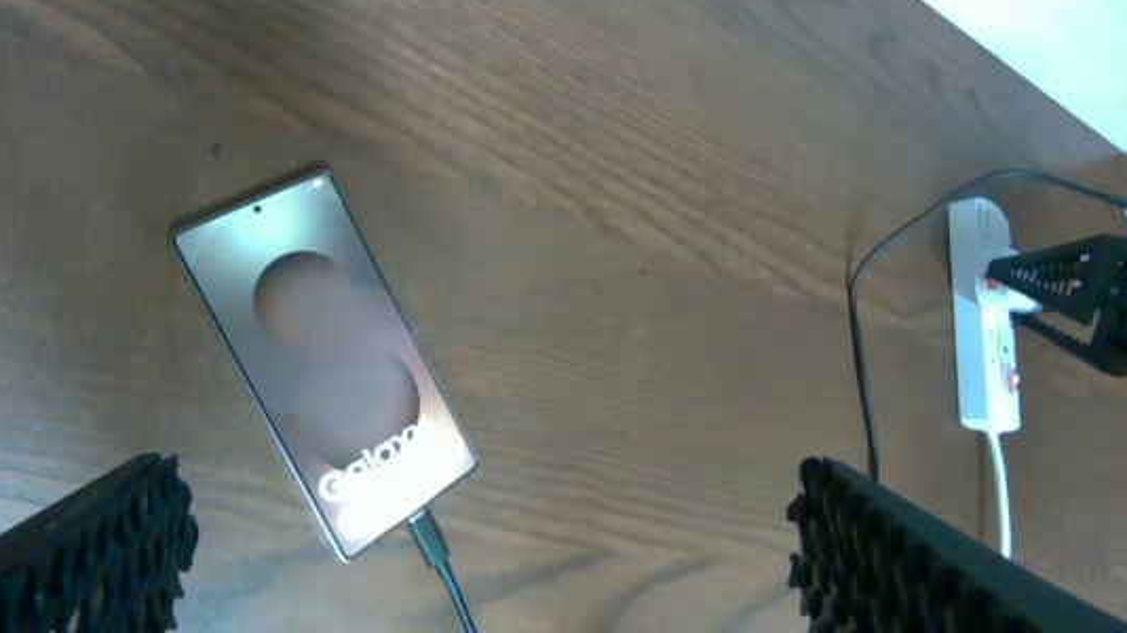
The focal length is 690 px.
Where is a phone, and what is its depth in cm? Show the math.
Location: (317, 336)
Endpoints: (247, 201), (410, 515)
Size in pixels = sqrt((410 - 247)^2 + (515 - 201)^2) = 354 px
Real size: about 16.1 cm
Depth = focal length * real size / size in pixels = 690 * 16.1 / 354 = 31.4 cm
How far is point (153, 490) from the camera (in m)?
0.09
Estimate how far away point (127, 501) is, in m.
0.08
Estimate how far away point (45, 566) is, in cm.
6.7
